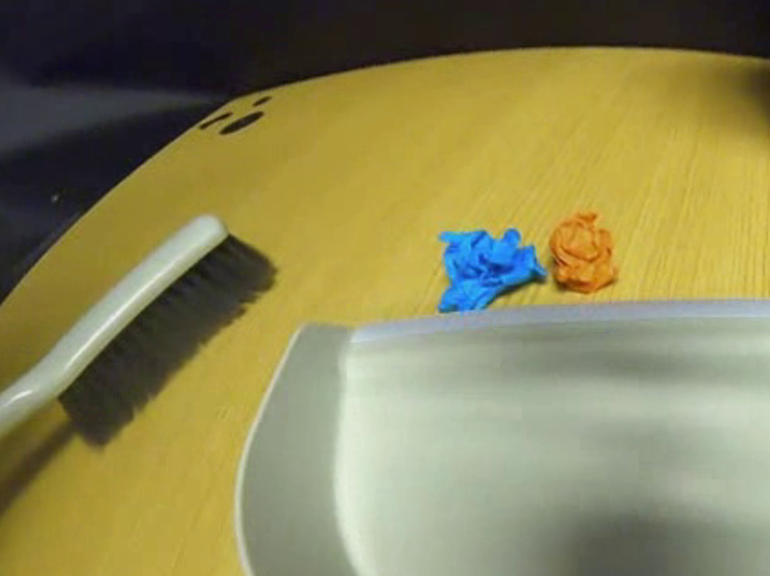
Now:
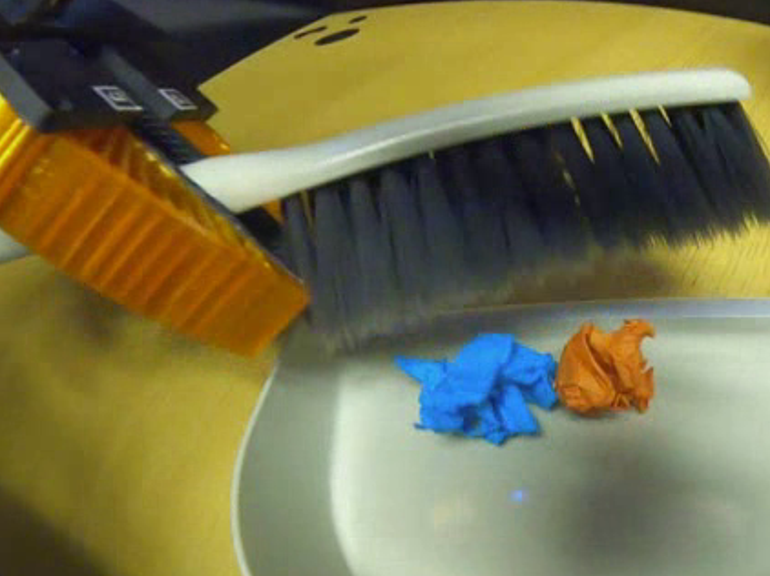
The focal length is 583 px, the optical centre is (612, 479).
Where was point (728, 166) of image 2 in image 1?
moved
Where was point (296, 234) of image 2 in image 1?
moved
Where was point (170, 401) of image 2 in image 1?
[130, 555]
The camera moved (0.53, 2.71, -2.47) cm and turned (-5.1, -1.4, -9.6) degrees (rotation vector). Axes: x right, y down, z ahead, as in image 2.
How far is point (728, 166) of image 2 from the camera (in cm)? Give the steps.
Same point in image 1: it moved, so can't triangulate
Estimated depth ≈ 13.7 cm
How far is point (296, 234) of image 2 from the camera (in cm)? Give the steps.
Same point in image 1: it moved, so can't triangulate
Estimated depth ≈ 12.5 cm
